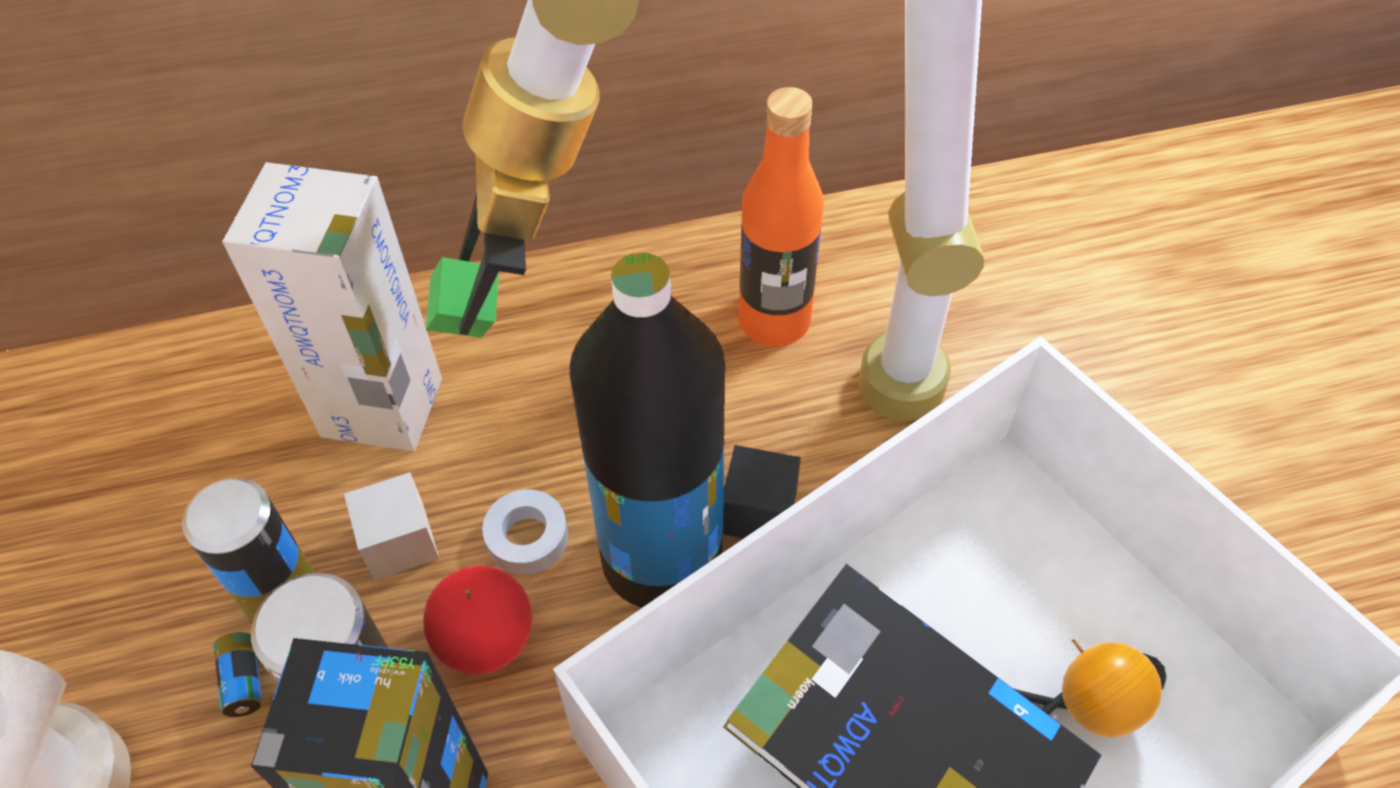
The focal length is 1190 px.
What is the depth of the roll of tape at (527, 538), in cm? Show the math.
True size: about 6.4 cm
Opposite edges: (512, 492), (539, 571)
Size in the image = sqrt((539 - 512)^2 + (571 - 492)^2) = 83 px
Distance from the camera = focal length * true size / size in the image = 1190 * 6.4 / 83 = 91.8 cm
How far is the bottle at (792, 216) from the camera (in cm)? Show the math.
True size: about 5.7 cm
Opposite edges: (742, 214), (821, 218)
Size in the image = sqrt((821 - 742)^2 + (218 - 214)^2) = 79 px
Distance from the camera = focal length * true size / size in the image = 1190 * 5.7 / 79 = 85.9 cm
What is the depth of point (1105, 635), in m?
0.818
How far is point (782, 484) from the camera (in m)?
0.836
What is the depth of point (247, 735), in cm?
78.6
